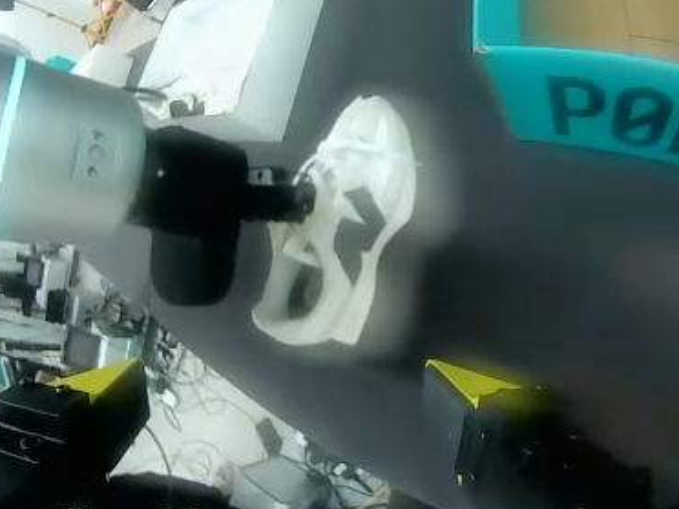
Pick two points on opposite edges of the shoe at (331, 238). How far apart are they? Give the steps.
True span ≈ 27.8 cm
Edge pixels: (288, 344), (388, 103)
Span in the image = √((388 − 288)² + (344 − 103)²) = 261 px
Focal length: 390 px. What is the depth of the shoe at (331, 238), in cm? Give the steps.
Distance from the camera = focal length × true span ÷ span in the image = 390 × 27.8 ÷ 261 = 41.5 cm
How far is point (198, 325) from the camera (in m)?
0.610
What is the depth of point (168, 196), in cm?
21.7
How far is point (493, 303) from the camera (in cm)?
33.0
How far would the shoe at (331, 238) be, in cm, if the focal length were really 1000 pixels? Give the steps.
Distance from the camera = focal length × true span ÷ span in the image = 1000 × 27.8 ÷ 261 = 106.5 cm
